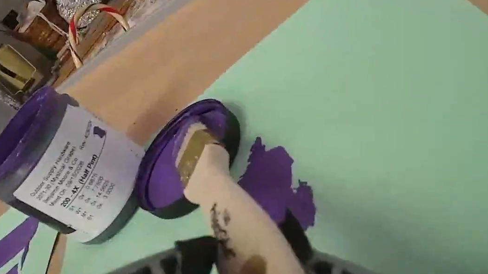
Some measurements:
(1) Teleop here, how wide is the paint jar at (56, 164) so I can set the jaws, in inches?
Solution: 2.6 inches
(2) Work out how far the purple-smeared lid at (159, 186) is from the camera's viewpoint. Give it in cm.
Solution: 25.3 centimetres
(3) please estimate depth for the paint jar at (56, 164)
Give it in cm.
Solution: 23.5 centimetres
